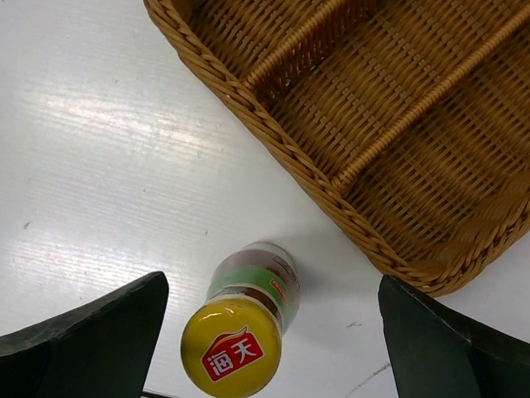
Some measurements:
In this wrist-cam shot, is the yellow cap on the left or the right side of the fingers? -> left
How far am I from the woven brown basket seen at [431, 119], measured at the fingertips? -> about 220 millimetres
Estimate the distance between the camera and the yellow cap. -> about 124 millimetres
